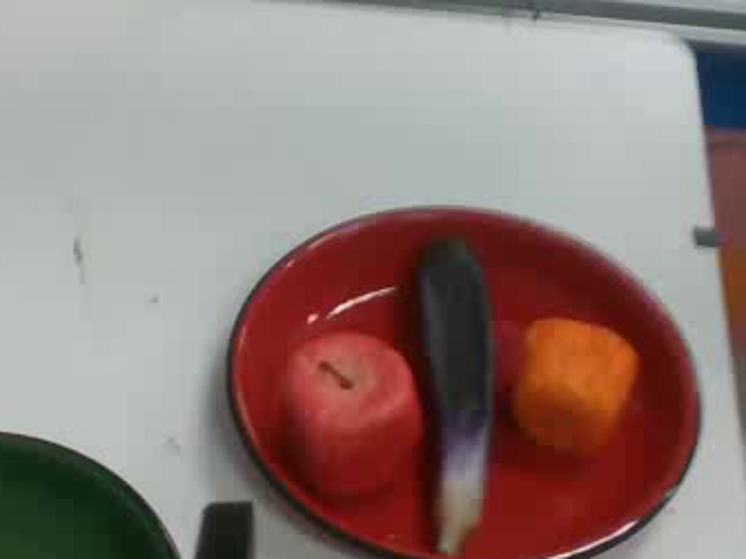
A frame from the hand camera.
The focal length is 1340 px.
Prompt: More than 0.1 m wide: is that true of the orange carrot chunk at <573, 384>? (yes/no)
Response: No.

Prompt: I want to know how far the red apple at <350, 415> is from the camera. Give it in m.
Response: 0.631 m.

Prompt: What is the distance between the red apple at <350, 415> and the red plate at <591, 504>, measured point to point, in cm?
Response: 13.7 cm.

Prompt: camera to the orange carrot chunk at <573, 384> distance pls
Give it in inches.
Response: 26.0 in.

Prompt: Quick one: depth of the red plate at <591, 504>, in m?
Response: 0.674 m.

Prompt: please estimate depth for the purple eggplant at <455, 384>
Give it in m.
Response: 0.690 m.

